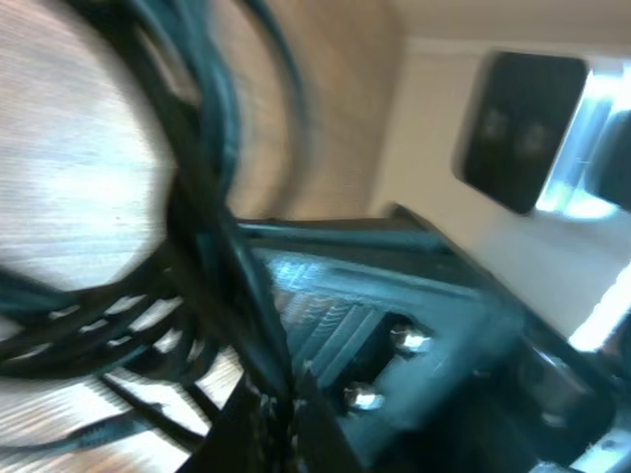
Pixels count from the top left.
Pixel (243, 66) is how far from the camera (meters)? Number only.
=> 0.427
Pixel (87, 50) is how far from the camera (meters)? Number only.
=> 0.273
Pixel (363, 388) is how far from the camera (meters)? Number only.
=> 0.118
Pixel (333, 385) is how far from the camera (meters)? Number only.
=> 0.120
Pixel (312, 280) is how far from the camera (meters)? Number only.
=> 0.105
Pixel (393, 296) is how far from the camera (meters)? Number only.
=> 0.107
